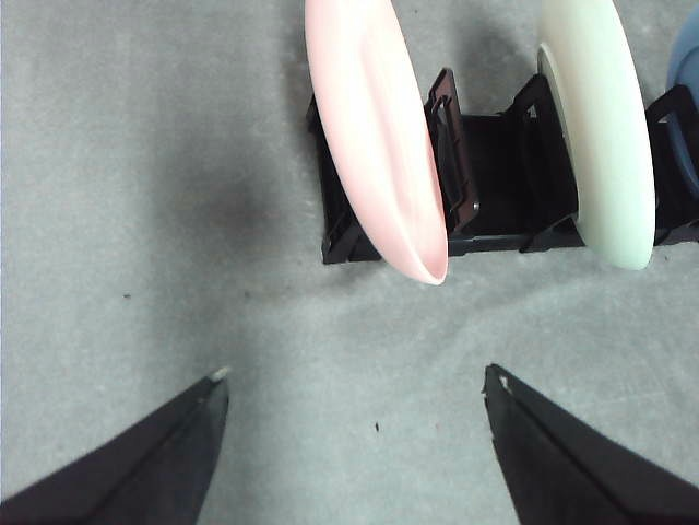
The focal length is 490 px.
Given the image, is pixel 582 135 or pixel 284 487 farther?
pixel 284 487

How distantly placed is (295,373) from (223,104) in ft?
0.668

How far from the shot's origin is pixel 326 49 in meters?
0.211

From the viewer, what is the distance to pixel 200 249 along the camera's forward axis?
1.090 feet

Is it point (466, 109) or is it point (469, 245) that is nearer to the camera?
point (469, 245)

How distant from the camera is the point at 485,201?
1.281ft

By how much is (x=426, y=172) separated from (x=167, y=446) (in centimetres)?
27.1

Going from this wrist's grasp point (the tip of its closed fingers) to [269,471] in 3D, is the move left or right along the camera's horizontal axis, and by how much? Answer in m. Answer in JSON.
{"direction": "left", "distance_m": 0.055}

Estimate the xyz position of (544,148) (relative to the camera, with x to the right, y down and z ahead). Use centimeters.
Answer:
(13.4, -8.3, 35.7)

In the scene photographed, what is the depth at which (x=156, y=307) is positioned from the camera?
0.314 m

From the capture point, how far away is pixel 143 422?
9.5cm

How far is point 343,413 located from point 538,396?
0.779 ft

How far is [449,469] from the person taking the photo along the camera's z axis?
13.06 inches

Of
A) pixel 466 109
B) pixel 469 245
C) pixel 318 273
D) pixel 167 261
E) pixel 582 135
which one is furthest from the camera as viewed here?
pixel 466 109

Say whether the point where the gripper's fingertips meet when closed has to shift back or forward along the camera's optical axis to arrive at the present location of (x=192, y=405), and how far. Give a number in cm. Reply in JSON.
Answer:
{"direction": "back", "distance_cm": 2.2}

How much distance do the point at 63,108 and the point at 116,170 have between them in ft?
0.184

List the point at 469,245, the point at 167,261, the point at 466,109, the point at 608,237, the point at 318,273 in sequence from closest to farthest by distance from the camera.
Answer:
1. the point at 608,237
2. the point at 167,261
3. the point at 318,273
4. the point at 469,245
5. the point at 466,109

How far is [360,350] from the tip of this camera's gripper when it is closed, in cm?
21.9

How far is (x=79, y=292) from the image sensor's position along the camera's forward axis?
12.04 inches

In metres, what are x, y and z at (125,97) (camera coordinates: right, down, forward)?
(-0.164, -0.116, 0.351)

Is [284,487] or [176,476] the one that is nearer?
[176,476]

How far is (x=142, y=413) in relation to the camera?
0.295m

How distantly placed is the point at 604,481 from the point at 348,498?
10.48 inches

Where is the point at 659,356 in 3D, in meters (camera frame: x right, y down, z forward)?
(0.242, 0.074, 0.400)

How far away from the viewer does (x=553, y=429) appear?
8.9 cm

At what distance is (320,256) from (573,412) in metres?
0.218

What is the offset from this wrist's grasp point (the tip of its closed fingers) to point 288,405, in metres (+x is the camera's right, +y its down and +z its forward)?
(-0.045, 0.061, 0.194)
